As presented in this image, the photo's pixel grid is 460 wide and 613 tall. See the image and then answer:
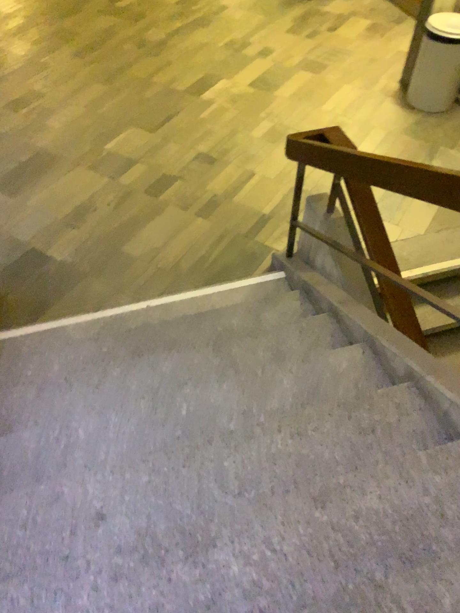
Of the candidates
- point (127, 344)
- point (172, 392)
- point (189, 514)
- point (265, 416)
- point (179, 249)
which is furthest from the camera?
point (179, 249)

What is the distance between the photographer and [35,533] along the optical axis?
1619 mm

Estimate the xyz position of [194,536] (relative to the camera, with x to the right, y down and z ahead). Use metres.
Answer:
(-0.10, 0.70, 1.50)

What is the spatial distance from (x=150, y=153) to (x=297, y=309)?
2.32 meters

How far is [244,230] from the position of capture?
3748 mm

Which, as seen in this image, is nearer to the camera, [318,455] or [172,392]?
[318,455]

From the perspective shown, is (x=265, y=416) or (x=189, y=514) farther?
(x=265, y=416)

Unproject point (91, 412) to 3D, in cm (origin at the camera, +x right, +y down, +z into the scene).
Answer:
(-59, 48, 217)

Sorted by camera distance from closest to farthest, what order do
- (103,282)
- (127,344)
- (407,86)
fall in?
(127,344) < (103,282) < (407,86)

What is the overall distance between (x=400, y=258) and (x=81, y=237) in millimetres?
2286

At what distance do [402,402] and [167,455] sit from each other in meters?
0.93

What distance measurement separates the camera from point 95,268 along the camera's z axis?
11.4 ft

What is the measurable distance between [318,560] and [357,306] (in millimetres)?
1383

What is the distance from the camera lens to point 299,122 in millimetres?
4746

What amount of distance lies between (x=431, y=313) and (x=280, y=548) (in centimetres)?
148

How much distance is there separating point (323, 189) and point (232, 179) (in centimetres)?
84

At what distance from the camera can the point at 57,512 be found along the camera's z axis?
1700 millimetres

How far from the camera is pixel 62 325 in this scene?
9.94 ft

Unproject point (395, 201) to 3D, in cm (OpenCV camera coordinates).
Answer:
(125, -74, 382)

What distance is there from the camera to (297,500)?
1575 millimetres

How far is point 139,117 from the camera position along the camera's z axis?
15.9 ft

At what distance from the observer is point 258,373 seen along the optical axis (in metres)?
2.30

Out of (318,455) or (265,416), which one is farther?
(265,416)
